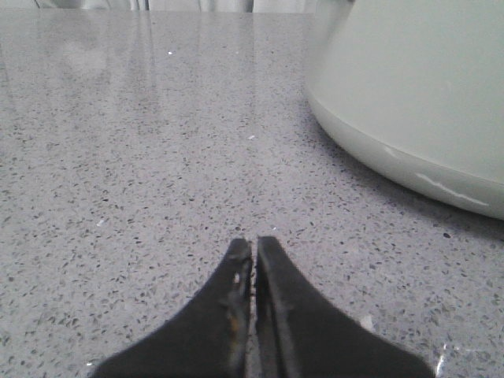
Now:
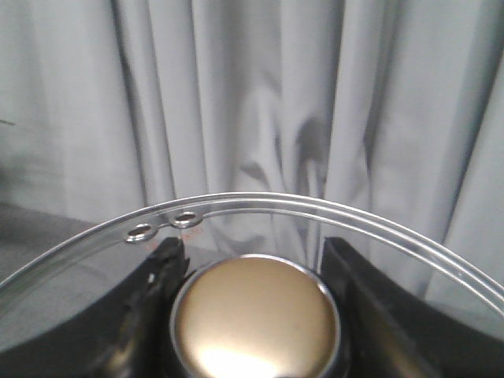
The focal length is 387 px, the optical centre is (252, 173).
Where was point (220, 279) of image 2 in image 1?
out of view
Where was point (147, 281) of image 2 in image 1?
on the gripper
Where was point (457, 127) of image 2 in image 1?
out of view
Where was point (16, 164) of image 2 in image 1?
out of view
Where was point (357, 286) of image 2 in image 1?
on the gripper
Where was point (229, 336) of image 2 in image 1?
out of view
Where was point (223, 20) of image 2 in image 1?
out of view
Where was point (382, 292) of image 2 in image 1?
on the gripper
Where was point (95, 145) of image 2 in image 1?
out of view
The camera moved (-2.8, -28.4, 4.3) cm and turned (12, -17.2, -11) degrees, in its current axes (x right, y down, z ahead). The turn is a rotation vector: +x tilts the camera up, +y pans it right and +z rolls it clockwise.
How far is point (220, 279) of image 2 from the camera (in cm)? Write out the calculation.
Match in image 1: out of view, so can't triangulate
Estimated depth ≈ 9.2 cm
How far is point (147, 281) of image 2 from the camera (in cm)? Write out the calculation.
Match in image 1: it moves with the camera, so can't triangulate
Estimated depth ≈ 8.5 cm
